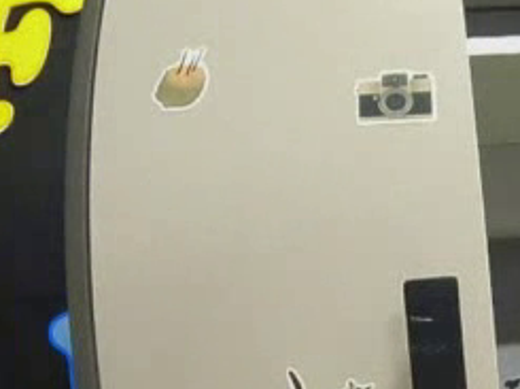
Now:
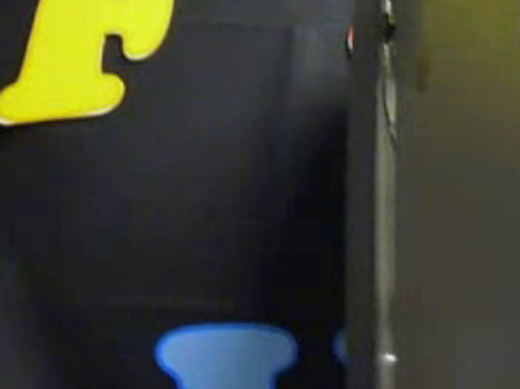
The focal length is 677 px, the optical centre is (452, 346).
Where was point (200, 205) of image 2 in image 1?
hidden
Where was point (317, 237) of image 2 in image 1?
hidden
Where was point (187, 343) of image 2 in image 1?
hidden
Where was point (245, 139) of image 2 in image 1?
hidden
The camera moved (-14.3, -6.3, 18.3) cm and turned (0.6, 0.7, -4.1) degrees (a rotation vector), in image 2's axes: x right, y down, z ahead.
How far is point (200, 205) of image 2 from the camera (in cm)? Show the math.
Same point in image 1: hidden, so can't triangulate
Estimated depth ≈ 69.6 cm
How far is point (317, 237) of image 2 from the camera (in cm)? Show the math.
Same point in image 1: hidden, so can't triangulate
Estimated depth ≈ 71.7 cm
